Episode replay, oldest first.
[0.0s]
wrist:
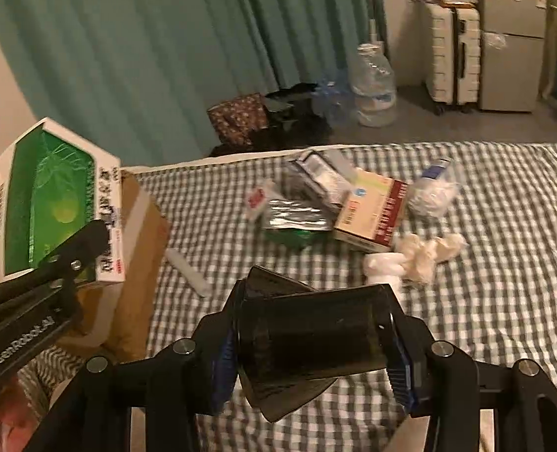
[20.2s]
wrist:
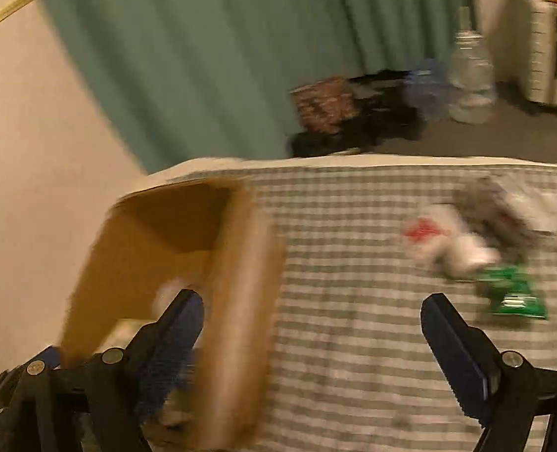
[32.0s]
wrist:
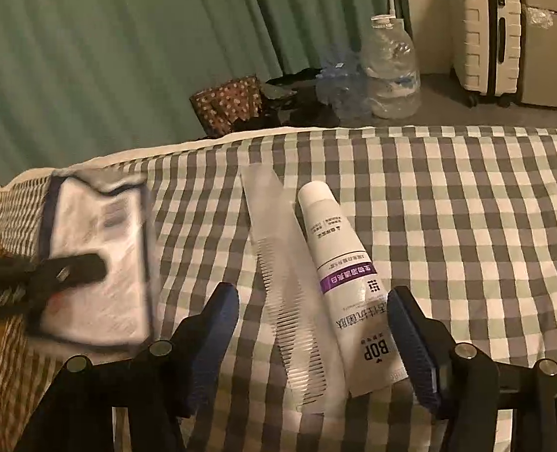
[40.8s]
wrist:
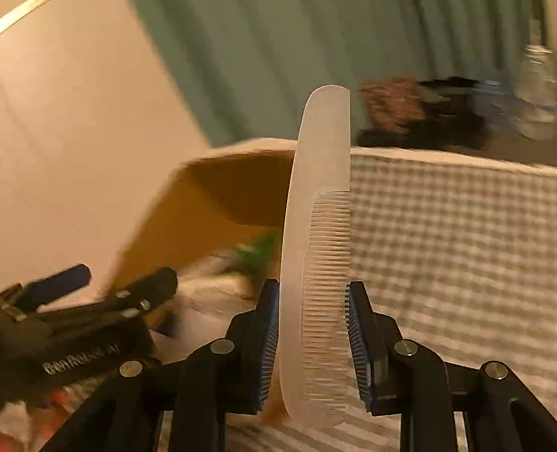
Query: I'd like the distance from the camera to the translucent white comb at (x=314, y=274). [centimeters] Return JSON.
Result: {"result_cm": 12.1}
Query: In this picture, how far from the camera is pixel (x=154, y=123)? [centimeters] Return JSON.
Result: {"result_cm": 57.7}
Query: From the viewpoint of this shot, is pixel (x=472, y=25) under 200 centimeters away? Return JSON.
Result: {"result": true}
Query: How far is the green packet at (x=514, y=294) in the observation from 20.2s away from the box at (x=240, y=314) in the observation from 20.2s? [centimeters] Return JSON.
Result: {"result_cm": 25.8}
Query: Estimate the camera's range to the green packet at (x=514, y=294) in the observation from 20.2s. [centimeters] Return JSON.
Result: {"result_cm": 22.2}
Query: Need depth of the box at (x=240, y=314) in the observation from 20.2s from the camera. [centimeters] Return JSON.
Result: {"result_cm": 25.4}
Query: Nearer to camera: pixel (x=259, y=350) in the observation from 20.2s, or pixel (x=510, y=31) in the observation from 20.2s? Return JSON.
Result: {"result": "pixel (x=259, y=350) in the observation from 20.2s"}
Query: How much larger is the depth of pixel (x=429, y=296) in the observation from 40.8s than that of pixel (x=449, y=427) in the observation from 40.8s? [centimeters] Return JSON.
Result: {"result_cm": 23.7}
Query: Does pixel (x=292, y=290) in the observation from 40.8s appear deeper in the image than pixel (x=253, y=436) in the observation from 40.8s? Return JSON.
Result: {"result": false}
